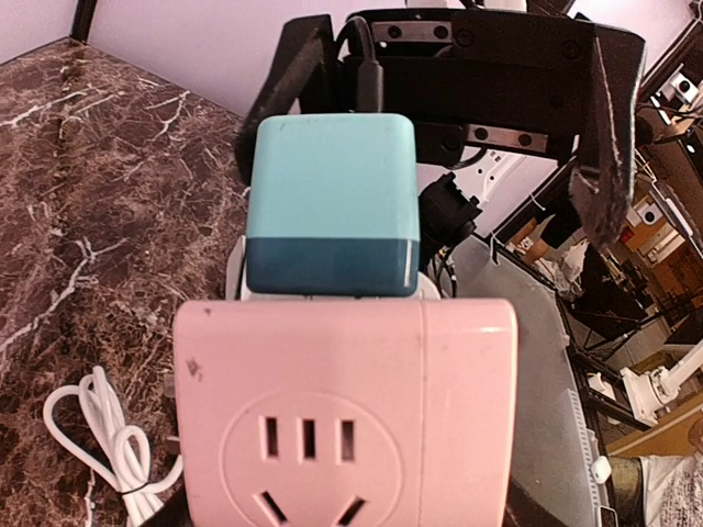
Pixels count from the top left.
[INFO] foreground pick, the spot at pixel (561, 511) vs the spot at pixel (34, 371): The spot at pixel (561, 511).
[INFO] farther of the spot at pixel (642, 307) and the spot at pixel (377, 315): The spot at pixel (642, 307).
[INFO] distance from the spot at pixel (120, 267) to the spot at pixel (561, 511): 37.5 centimetres.
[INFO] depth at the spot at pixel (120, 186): 37.9 centimetres.
